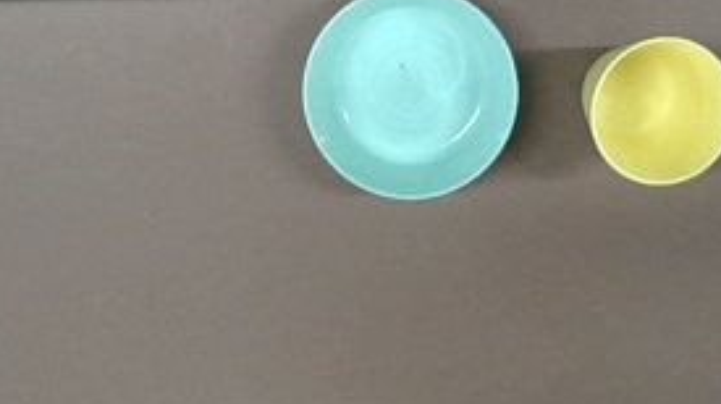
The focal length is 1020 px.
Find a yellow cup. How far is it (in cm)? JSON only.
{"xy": [662, 103], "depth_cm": 57.3}
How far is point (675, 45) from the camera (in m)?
0.534
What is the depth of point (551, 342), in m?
0.633
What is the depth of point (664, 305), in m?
0.629
